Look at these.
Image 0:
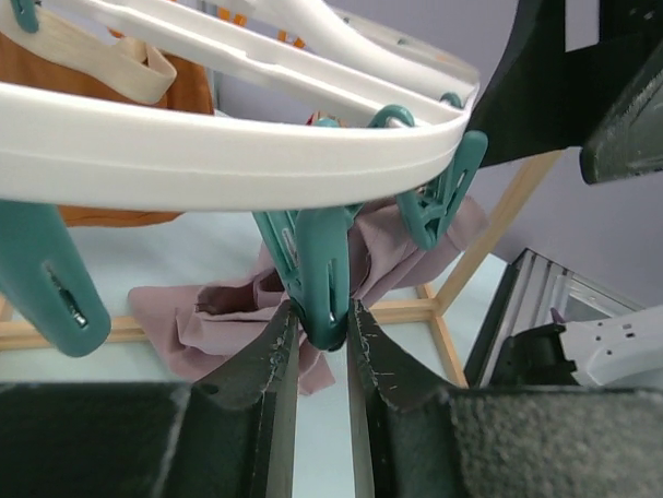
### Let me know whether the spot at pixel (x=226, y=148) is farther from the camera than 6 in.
No.

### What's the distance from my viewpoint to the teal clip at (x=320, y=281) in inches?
5.2 in.

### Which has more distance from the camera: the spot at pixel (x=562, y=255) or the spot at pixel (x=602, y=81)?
The spot at pixel (x=562, y=255).

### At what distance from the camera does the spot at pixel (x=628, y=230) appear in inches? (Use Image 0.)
26.7 in.

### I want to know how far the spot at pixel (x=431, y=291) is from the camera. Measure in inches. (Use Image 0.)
26.7 in.

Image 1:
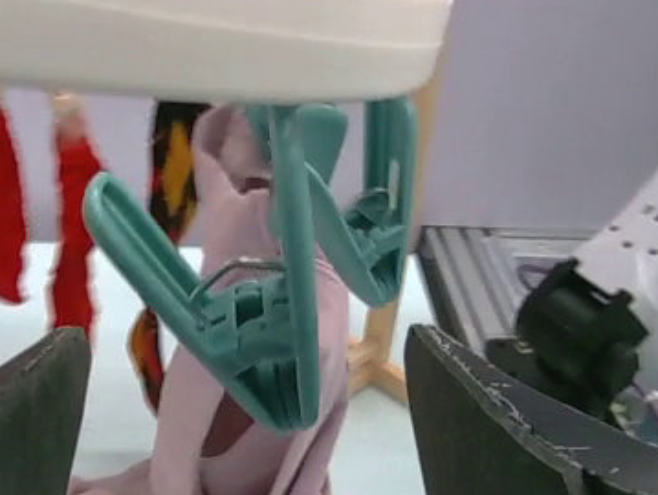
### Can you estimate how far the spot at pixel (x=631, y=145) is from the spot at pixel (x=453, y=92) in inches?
8.7 in.

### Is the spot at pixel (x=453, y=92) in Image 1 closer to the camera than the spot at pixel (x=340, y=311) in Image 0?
No.

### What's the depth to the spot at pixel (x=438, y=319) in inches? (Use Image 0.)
25.1 in.

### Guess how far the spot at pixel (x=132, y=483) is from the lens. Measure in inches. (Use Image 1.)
19.3 in.

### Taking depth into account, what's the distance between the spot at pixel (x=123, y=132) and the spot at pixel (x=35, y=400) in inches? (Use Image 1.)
27.1 in.

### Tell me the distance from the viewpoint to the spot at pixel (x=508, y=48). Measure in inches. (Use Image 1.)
30.5 in.

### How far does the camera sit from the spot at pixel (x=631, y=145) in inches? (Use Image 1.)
33.6 in.

